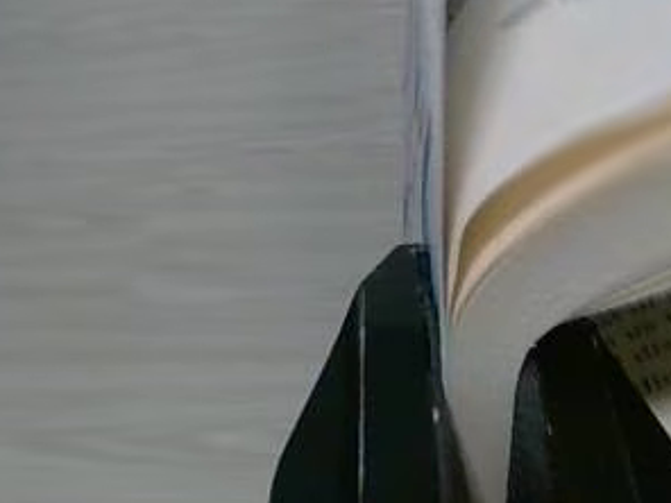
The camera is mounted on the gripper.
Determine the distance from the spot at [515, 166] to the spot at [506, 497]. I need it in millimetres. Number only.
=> 27
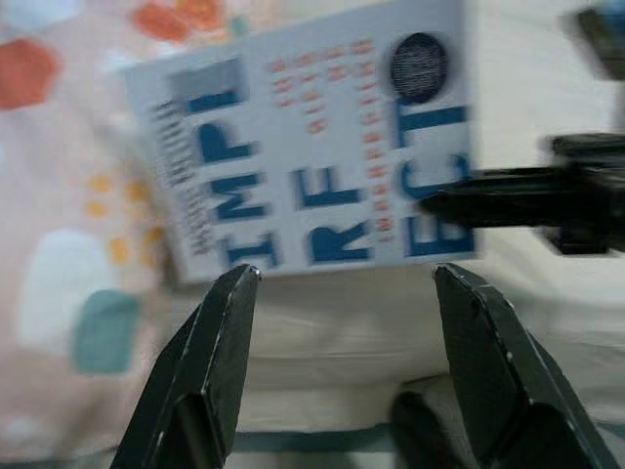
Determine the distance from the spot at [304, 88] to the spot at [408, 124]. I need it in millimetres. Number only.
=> 62
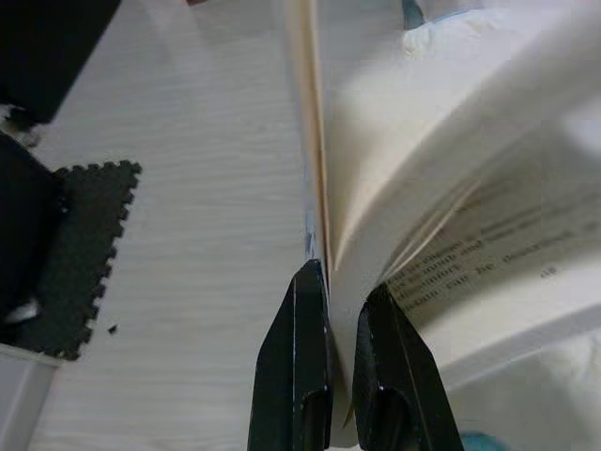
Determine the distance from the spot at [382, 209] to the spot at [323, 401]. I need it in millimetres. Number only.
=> 35
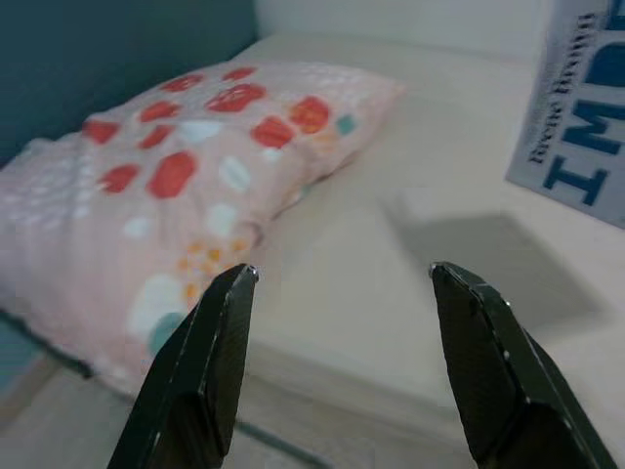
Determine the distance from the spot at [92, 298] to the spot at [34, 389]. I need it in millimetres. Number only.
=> 627
